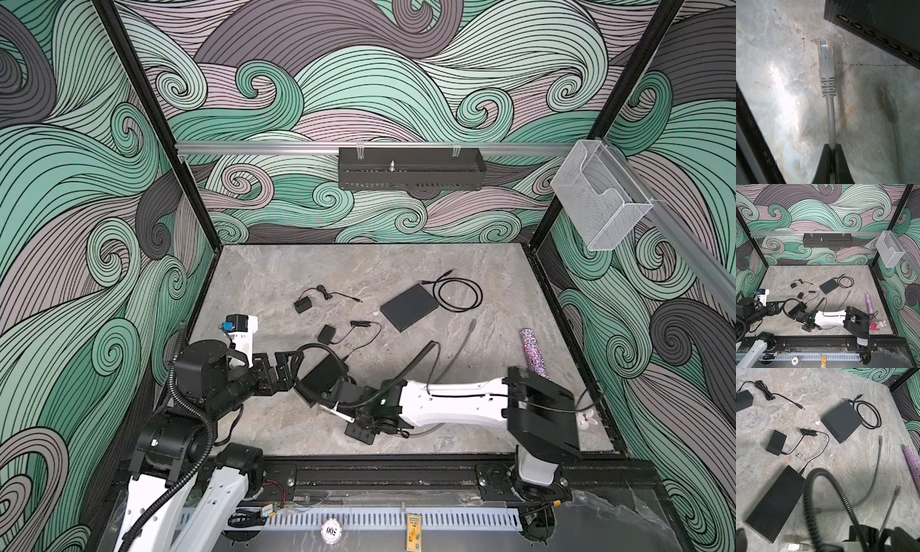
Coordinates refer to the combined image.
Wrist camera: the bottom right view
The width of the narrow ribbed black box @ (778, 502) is 6.5 centimetres.
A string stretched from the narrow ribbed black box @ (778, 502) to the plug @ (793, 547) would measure 9.5 centimetres.
